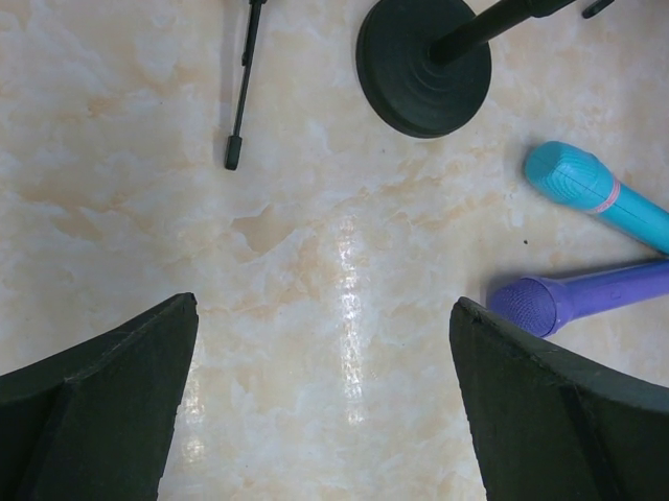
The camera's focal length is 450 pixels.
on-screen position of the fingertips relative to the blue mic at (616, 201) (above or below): Below
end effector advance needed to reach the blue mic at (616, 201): 7.3 inches
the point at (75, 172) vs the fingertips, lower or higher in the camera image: Higher
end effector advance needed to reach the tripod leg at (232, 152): 5.9 inches
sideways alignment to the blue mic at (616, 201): Right 9.5 inches
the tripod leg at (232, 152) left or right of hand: Left
